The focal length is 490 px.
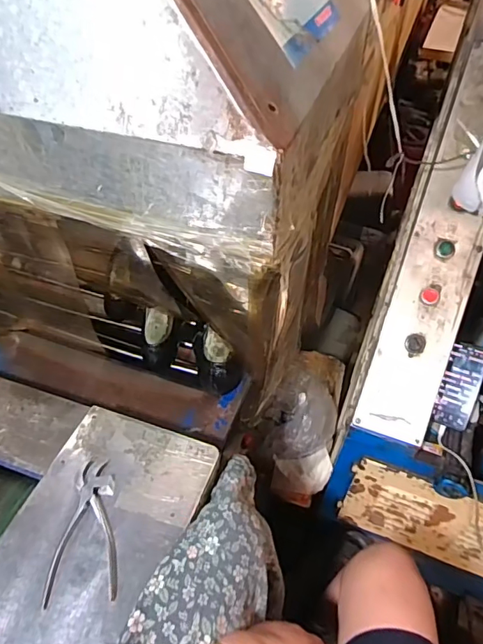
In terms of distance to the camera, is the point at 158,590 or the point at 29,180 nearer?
the point at 158,590

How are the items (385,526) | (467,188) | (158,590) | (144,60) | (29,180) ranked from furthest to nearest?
1. (385,526)
2. (467,188)
3. (29,180)
4. (158,590)
5. (144,60)

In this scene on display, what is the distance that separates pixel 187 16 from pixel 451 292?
645 mm

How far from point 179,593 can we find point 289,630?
0.462 ft

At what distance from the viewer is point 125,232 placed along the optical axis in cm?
64.6

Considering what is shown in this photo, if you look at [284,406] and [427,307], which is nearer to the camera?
[427,307]

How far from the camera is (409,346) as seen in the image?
2.959ft

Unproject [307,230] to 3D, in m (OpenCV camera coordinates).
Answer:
(0.093, -0.130, 0.703)

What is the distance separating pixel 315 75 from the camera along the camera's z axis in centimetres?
59.3

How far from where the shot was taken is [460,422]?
91.9cm

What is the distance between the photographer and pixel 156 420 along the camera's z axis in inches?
33.71

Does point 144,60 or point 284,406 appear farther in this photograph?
point 284,406

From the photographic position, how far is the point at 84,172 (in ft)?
1.972

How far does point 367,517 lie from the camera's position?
1.111 m

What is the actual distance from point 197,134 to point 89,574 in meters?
0.537

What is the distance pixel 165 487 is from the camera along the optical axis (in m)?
0.686

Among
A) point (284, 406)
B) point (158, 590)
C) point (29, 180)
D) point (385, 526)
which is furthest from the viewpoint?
point (284, 406)

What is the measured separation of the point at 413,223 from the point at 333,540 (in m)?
0.741

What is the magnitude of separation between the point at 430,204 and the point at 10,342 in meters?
0.835

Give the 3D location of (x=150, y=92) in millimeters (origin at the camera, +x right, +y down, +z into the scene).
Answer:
(-93, -235, 508)

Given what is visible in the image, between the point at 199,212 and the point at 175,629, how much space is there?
0.473 m

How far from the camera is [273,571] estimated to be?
2.228 ft

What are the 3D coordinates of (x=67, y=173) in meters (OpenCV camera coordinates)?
(-0.215, -0.183, 0.607)
